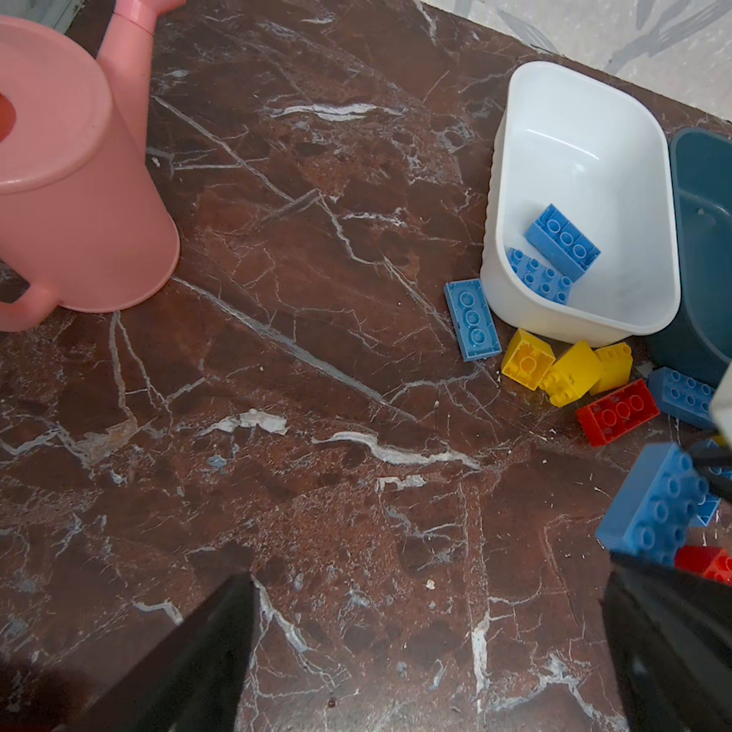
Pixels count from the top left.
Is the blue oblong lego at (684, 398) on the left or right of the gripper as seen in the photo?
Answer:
right
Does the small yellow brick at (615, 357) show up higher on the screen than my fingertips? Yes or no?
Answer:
Yes.
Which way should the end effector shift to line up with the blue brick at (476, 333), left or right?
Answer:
right
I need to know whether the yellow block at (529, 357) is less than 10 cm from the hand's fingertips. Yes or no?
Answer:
No.
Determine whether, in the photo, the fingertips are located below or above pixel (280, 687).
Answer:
Above.
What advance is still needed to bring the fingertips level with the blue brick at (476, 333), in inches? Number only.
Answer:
10
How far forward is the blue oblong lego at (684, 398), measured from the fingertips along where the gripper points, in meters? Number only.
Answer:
0.25
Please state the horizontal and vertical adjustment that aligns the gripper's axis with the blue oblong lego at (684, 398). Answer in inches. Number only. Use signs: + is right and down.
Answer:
(9, 4)
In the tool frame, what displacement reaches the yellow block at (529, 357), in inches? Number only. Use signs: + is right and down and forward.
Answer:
(3, 2, 9)
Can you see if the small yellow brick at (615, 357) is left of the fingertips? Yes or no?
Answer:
No.
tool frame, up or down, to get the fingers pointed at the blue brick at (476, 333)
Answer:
down
